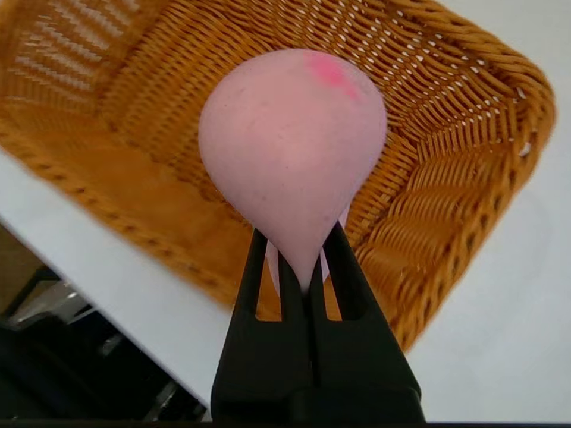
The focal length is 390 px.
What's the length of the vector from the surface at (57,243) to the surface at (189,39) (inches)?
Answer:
About 8.0 inches apart.
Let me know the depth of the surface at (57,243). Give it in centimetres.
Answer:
It's roughly 29.6 centimetres from the lens.
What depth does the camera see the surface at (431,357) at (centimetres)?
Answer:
Estimated at 32.4 centimetres.
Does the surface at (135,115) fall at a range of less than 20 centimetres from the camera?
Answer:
nope
